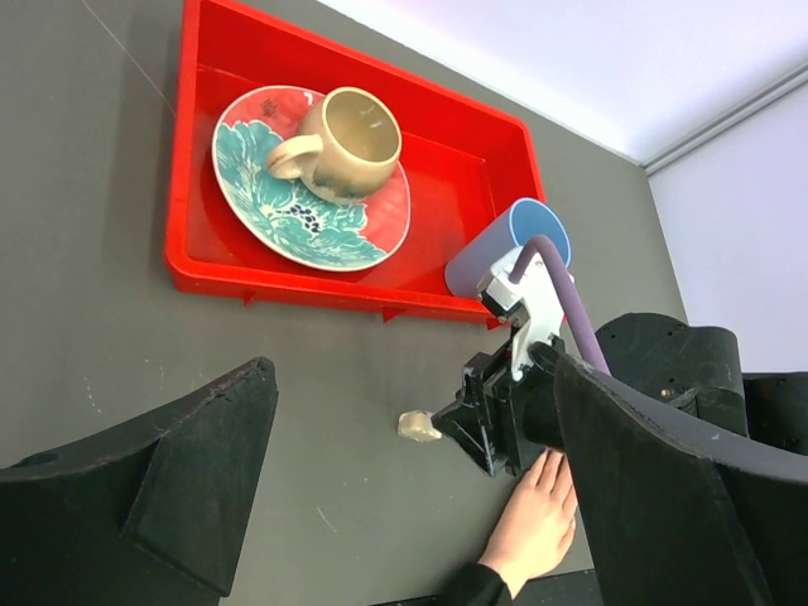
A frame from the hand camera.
After releasing the tan glazed mug at <344, 152>, which way in the camera image should the wrist move to get to the smooth blue cup at <528, 220>, left or right?
a. right
b. left

a. right

If this image were rotated a full 360 degrees, on which side of the smooth blue cup at <528, 220> would the tan glazed mug at <344, 152> be, left or right?
a. right
b. left

b. left

